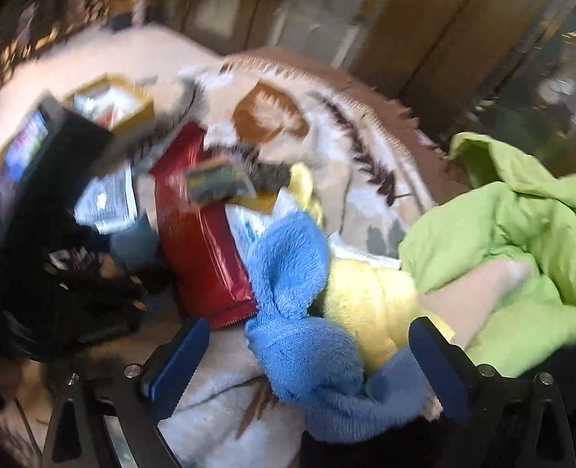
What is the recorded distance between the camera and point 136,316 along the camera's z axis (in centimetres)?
11.2

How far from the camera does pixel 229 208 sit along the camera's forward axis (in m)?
0.171

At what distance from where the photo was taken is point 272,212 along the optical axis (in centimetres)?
18.6

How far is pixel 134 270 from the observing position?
15.5cm

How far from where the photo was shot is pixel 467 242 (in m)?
0.235

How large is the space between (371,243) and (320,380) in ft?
0.610

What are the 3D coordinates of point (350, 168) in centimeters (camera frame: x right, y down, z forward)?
(7.6, -8.1, 29.5)

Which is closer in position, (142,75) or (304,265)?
(304,265)

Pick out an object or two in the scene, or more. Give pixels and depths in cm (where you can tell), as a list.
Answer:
- yellow towel [366, 304]: 15.6 cm
- red packet [204, 244]: 15.8 cm
- crumpled green cloth [524, 244]

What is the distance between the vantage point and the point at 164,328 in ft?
0.567

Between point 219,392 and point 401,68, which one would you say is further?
point 401,68

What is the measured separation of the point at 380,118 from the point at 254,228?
321mm

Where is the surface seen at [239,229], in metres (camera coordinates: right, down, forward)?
(-0.033, -0.003, 0.168)

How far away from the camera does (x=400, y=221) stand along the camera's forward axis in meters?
0.291

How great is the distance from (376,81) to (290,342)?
3.053 ft

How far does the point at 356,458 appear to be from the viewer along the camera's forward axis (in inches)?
4.41

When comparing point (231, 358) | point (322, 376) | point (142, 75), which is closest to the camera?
point (322, 376)

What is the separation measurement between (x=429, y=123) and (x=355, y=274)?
2.646 feet
